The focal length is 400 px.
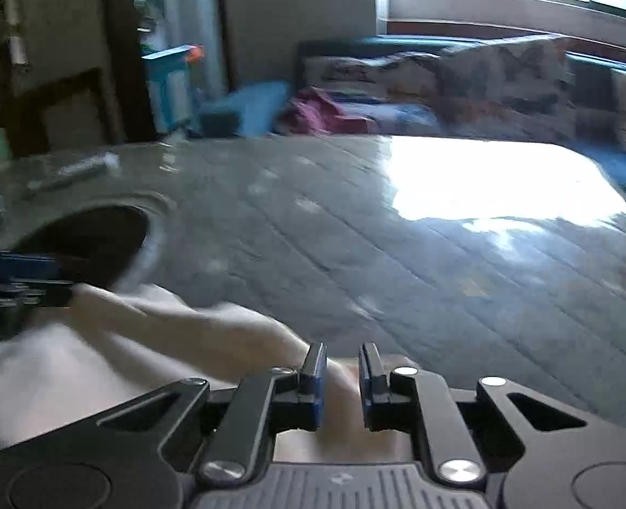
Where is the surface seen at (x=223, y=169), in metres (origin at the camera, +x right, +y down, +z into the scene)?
(-0.118, -0.110, 0.509)

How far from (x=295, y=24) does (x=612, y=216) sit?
6.201 ft

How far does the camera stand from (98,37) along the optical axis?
2006mm

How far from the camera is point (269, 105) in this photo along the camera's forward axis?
4.982 ft

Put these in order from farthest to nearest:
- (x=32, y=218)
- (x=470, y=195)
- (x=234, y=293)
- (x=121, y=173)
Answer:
(x=121, y=173) > (x=32, y=218) > (x=470, y=195) > (x=234, y=293)

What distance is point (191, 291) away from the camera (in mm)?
302

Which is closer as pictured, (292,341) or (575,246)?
(292,341)

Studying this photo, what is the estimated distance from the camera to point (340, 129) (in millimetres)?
1413

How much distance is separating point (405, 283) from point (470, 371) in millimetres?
90

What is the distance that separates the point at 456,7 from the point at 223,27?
1411mm

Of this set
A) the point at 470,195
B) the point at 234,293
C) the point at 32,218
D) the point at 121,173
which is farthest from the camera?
the point at 121,173

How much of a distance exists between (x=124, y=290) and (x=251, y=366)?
0.165m

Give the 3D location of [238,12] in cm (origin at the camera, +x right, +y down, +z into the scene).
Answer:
(-41.1, -126.1, 181.7)

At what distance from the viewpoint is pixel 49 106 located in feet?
7.453

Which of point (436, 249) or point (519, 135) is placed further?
point (519, 135)

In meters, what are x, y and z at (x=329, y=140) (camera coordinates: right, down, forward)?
(0.022, -0.162, 0.559)

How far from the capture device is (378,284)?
28.7 centimetres

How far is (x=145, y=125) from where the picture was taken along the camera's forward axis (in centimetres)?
246.7

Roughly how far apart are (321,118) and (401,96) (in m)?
0.426

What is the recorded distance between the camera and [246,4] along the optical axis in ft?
5.856

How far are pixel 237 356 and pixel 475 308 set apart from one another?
6.14 inches

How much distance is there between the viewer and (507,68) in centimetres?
147.7
